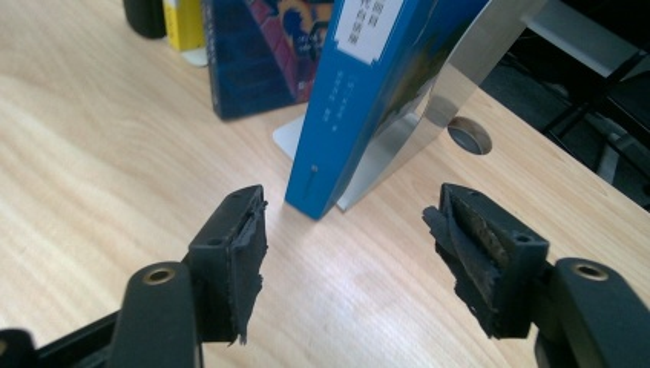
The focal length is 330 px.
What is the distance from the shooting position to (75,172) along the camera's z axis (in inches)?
7.83

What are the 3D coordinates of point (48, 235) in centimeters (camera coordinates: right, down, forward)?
(-14.7, 2.8, 17.6)

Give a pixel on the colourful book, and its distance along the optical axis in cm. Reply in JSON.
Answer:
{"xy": [261, 52], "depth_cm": 23.3}

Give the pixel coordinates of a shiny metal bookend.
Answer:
(451, 85)

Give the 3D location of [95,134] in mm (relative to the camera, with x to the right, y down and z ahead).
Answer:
(-149, -32, 216)

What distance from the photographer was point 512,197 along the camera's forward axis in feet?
0.962

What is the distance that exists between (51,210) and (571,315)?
0.760ft

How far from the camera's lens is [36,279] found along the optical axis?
16.4cm

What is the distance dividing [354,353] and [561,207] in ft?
0.801

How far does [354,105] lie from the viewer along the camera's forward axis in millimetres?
148

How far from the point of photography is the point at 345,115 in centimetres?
15.3

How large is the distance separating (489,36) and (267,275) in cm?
17.6

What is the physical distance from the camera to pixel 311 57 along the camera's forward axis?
0.264 m

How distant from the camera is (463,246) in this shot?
0.086 meters

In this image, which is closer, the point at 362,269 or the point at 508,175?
the point at 362,269

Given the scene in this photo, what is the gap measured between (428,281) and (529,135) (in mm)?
229

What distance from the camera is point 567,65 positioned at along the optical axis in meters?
1.730

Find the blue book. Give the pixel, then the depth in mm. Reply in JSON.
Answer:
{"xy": [361, 98], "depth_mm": 145}

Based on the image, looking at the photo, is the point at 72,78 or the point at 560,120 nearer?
the point at 72,78
